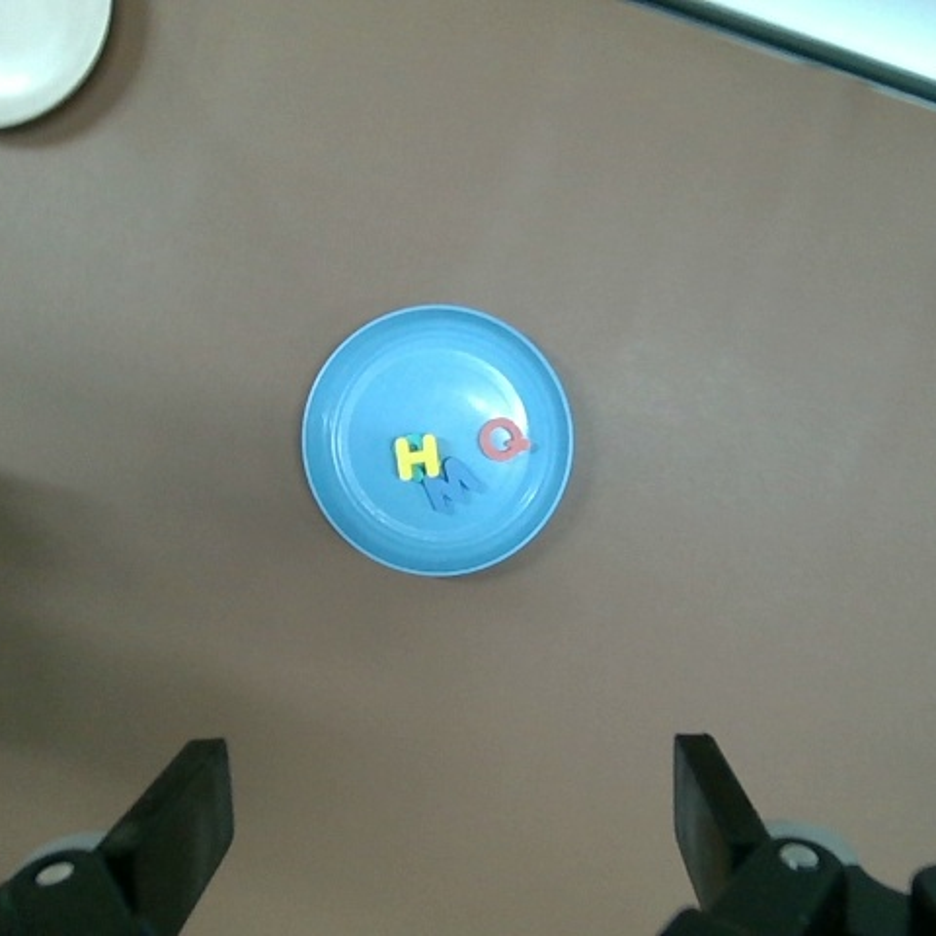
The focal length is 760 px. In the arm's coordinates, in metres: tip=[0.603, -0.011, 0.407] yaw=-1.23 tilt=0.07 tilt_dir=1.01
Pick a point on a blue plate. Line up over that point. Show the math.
Blue plate: at (441, 371)
Where the gripper would land: (509, 519)
Offset right in the image: about -0.049 m
Offset up in the image: about 0.111 m
Image right, in the arm's axes = (cos(yaw), sin(yaw)) = (cos(-1.23), sin(-1.23)) = (0.334, -0.942)
Image up, in the arm's axes = (-sin(yaw), cos(yaw)) = (0.942, 0.334)
Move = offset right * image right + offset up * image up = -0.049 * (0.334, -0.942) + 0.111 * (0.942, 0.334) = (0.088, 0.083) m
New position = tip + move = (0.603, -0.011) + (0.088, 0.083) = (0.691, 0.072) m
Distance to move = sqrt(0.088^2 + 0.083^2) = 0.121 m
Lined up already (within 0.02 m)? 0.121 >= 0.02, so no
